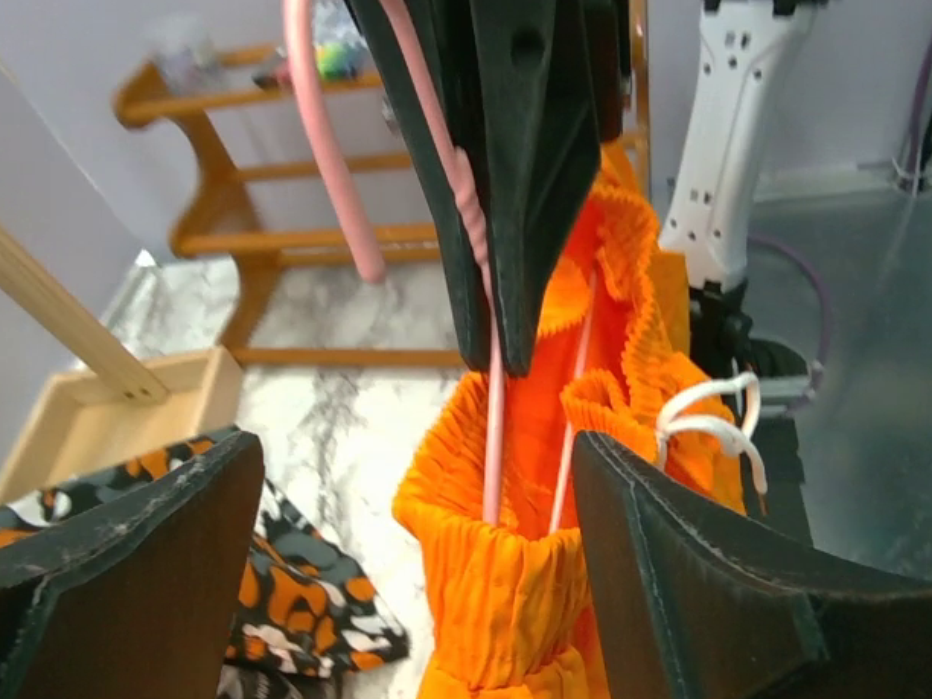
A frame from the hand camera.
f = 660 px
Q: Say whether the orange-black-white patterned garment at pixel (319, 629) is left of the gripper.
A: Yes
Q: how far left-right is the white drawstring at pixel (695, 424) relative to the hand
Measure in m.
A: Approximately 0.096 meters to the right.
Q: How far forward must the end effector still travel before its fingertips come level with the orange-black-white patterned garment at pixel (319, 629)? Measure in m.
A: About 0.088 meters along the axis.
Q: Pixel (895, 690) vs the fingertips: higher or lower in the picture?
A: In the picture, pixel (895, 690) appears lower than the fingertips.
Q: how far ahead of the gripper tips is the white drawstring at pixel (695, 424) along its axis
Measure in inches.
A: Estimated 2.2 inches.
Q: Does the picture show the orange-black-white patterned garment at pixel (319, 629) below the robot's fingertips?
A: Yes.
